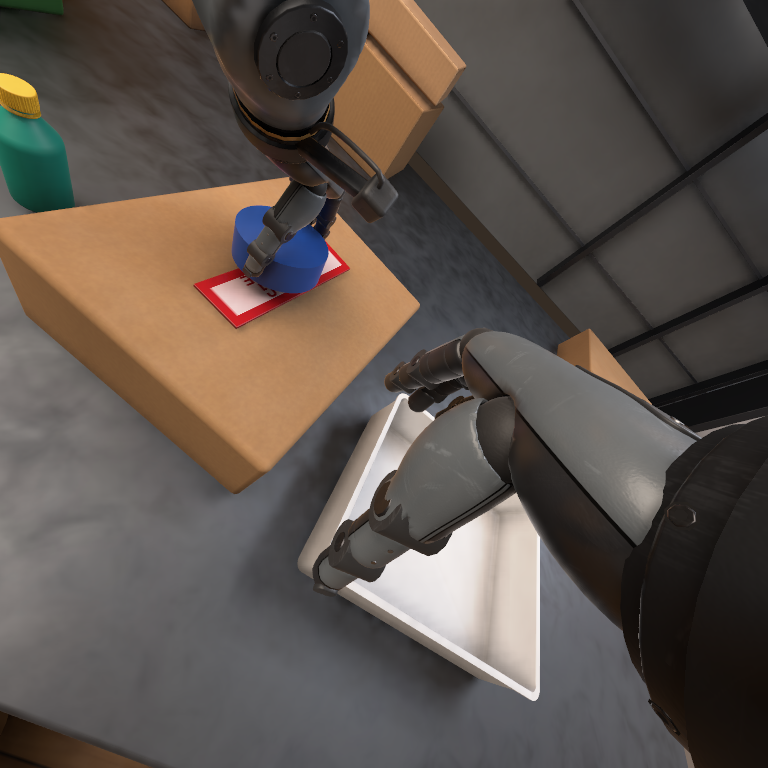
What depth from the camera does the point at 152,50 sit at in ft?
2.048

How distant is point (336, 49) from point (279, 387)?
10.02 inches

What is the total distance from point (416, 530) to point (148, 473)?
35.8 cm

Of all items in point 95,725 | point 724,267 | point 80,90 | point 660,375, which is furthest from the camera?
point 660,375

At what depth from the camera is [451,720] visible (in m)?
0.401

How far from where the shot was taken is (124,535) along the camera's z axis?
30.0 centimetres

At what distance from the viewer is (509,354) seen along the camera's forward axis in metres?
0.098

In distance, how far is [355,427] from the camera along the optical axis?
1.682 ft

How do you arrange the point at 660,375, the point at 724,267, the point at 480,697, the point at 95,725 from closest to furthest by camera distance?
the point at 95,725 < the point at 480,697 < the point at 724,267 < the point at 660,375

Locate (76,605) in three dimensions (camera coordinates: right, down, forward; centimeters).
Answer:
(-26.7, 19.2, 26.5)

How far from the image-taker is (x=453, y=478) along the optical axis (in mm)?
85

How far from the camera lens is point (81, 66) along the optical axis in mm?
508

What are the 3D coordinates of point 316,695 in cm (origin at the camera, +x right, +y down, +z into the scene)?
(-7.3, 33.9, 33.2)

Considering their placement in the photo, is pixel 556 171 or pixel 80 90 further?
pixel 556 171

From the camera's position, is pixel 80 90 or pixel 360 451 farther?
pixel 80 90

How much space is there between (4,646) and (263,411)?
0.842ft

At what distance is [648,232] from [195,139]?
5.065 feet

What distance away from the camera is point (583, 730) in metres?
0.514

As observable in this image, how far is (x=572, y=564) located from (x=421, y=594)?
0.476 m

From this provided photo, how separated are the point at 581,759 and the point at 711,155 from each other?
162.3 cm

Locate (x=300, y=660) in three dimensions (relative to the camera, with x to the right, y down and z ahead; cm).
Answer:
(-9.2, 30.5, 33.7)

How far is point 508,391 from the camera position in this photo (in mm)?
87

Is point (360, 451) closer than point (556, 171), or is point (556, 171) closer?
point (360, 451)
